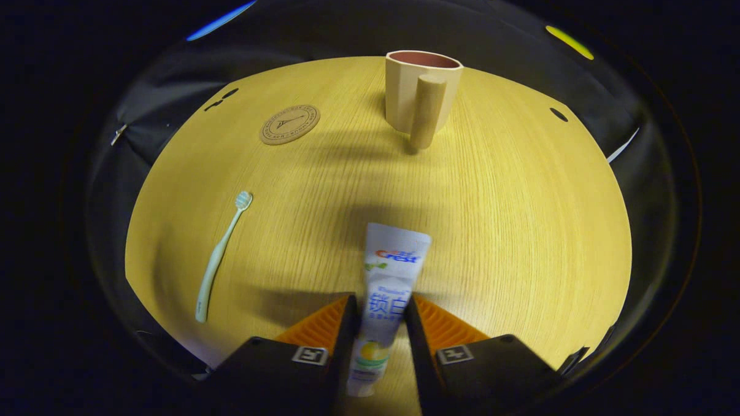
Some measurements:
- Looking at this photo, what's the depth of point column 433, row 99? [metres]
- 0.124 metres
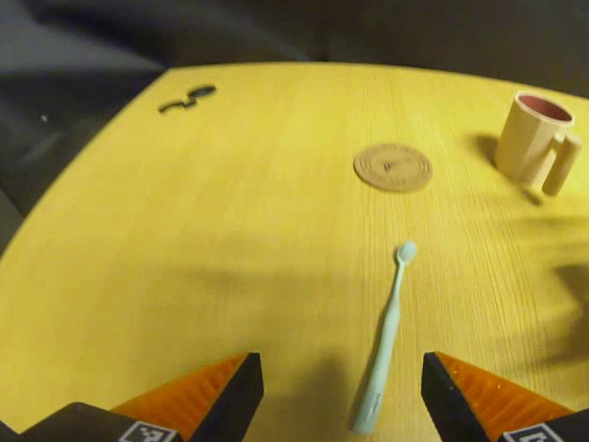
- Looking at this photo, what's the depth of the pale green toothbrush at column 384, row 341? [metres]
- 0.221 metres
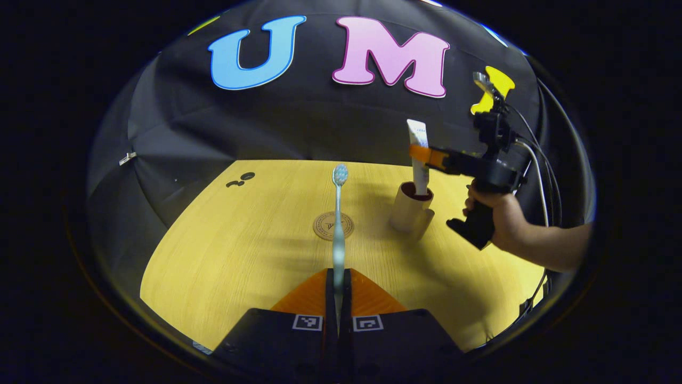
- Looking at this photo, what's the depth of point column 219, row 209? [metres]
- 0.381 metres
